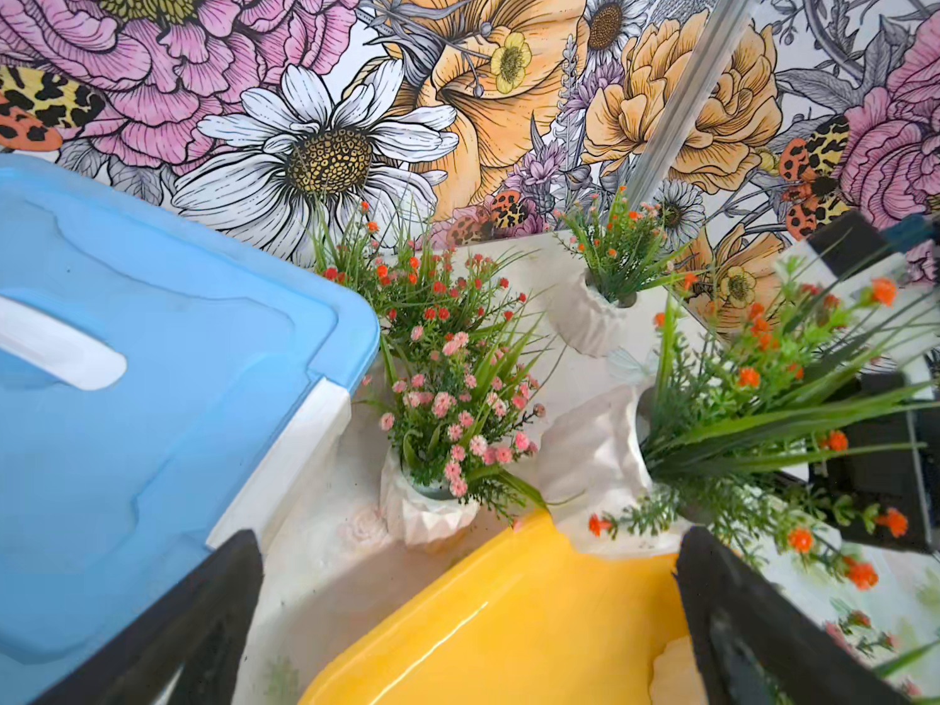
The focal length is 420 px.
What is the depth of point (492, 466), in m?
0.27
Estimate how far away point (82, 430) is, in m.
0.21
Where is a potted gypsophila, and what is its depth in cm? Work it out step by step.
Pixel: (620, 241)
Opposite edges: (552, 322), (658, 208)
Apparent size = √((658 − 552)² + (322 − 208)²) = 156 px
Real size ≈ 19.8 cm
Distance from the camera = focal length × real size / apparent size = 420 × 19.8 / 156 = 53.3 cm
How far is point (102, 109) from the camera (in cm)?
38.5
